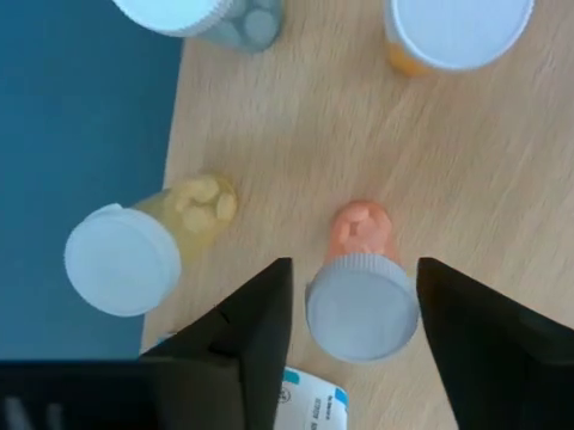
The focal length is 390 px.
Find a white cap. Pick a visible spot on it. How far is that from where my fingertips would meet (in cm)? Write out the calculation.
Where the fingertips would meet: at (365, 280), depth ≈ 10.9 cm
White cap: at (121, 250), depth ≈ 9.2 cm
Forward = object depth − fingertip depth = 9.2 − 10.9 = -1.7 cm
Right of the fingertips ≈ -6.0 cm
Down from the fingertips ≈ -1.0 cm
Total distance = √(forward² + right² + down²) = √((-1.7)² + (-6.0)² + (-1.0)²) = 6.3 cm
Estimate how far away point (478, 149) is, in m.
0.135
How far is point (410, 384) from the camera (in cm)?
16.0
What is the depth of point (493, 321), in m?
0.070
